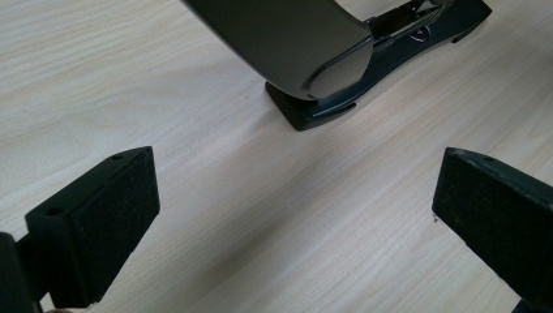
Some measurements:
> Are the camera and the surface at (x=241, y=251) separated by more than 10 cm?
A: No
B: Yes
B
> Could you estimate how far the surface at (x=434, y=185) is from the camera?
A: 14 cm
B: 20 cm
B
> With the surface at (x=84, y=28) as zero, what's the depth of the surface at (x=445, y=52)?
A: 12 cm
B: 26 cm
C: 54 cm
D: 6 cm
D
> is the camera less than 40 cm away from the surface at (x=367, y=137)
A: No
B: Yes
B
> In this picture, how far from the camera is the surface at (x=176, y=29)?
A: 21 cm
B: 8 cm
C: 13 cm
A
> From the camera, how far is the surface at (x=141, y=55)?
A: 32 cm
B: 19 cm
B
